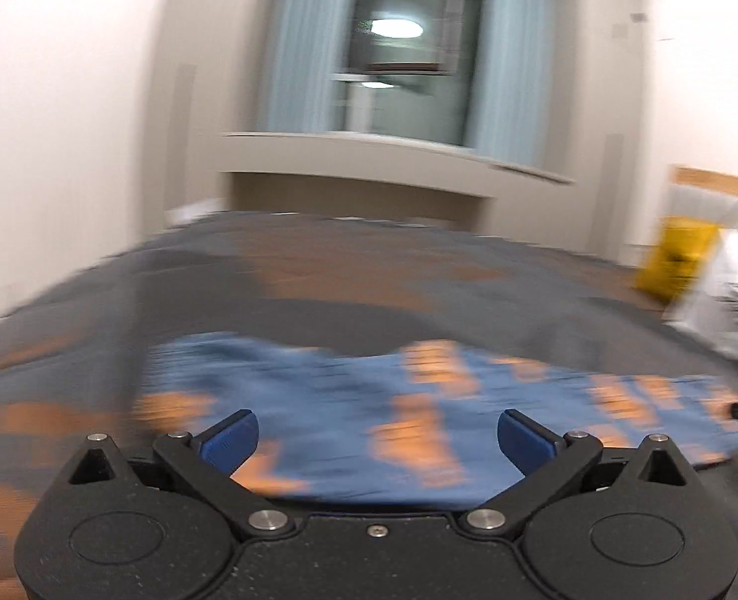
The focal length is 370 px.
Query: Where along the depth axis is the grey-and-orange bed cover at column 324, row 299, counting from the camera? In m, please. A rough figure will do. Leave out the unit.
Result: 0.5
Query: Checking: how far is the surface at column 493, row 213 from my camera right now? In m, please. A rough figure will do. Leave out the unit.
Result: 1.8
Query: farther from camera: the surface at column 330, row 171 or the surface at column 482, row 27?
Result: surface at column 482, row 27
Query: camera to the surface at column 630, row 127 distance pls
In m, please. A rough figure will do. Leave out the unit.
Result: 1.6
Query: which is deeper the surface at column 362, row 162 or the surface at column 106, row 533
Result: surface at column 362, row 162
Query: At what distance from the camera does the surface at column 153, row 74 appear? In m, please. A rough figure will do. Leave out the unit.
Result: 1.4
